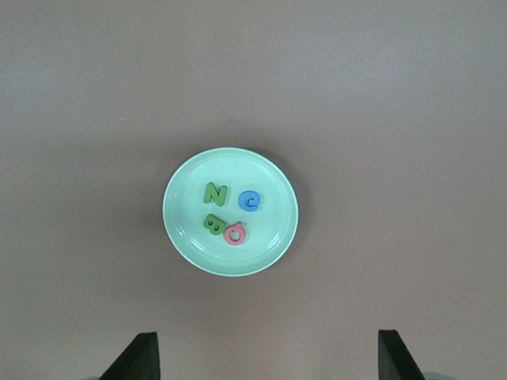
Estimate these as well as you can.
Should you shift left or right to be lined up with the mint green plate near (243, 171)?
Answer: left
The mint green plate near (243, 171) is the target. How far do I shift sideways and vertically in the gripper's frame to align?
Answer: left by 2.3 inches; up by 2.4 inches
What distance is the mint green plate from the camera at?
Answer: 21.6 inches
